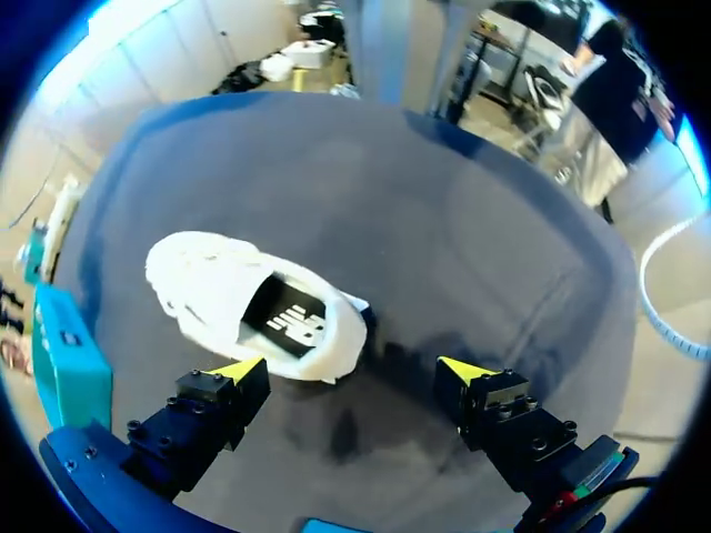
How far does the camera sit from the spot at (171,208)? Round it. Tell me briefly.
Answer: Approximately 30 cm.
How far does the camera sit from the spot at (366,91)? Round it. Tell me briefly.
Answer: Approximately 61 cm.
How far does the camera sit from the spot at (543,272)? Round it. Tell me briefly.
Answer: Approximately 26 cm.
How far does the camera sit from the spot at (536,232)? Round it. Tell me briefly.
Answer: Approximately 27 cm.
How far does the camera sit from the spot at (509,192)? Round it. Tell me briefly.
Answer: Approximately 29 cm.
